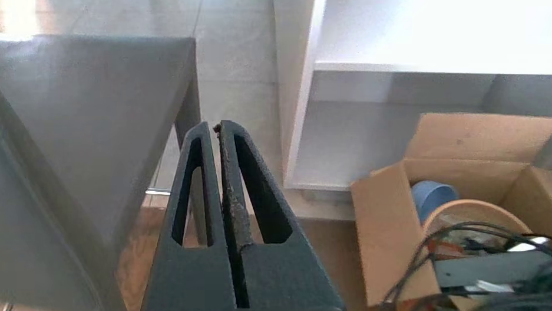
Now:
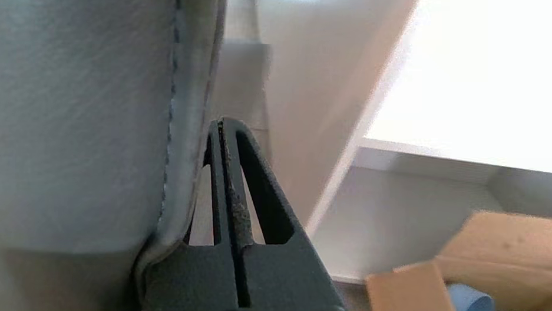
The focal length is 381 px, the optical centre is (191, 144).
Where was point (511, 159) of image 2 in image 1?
[435, 66]
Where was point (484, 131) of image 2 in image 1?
[417, 49]
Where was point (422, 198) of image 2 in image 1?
[415, 125]
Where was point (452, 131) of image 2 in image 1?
[389, 53]
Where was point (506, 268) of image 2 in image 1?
[464, 162]
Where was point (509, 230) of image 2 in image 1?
[453, 127]
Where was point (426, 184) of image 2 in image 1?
[422, 113]
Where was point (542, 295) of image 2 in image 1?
[503, 183]
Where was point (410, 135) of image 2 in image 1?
[351, 60]
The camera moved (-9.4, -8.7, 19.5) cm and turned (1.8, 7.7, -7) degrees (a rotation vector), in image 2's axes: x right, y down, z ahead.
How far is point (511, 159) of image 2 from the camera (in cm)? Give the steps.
Same point in image 1: (435, 66)
Lens distortion: small
With the camera's turn undone = (435, 66) rotated by (-1.8, -7.7, 7) degrees = (374, 109)
Disparity in x = 374 - 511 = -137 px
Pixels from centre = 374 - 191 = 183 px
Depth = (focal length * move right - pixels from centre * move ahead) / disparity = (381 * (-9.4) - 183 * 19.5) / (-137) = (-3581.4 - 3568.5) / (-137) = -7149.9 / (-137) = 52.2 cm
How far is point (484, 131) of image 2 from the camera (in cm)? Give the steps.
Same point in image 1: (417, 49)
Lens distortion: small
With the camera's turn undone = (417, 49) rotated by (-1.8, -7.7, 7) degrees = (360, 91)
Disparity in x = 360 - 484 = -124 px
Pixels from centre = 360 - 191 = 169 px
Depth = (focal length * move right - pixels from centre * move ahead) / disparity = (381 * (-9.4) - 169 * 19.5) / (-124) = (-3581.4 - 3295.5) / (-124) = -6876.9 / (-124) = 55.5 cm
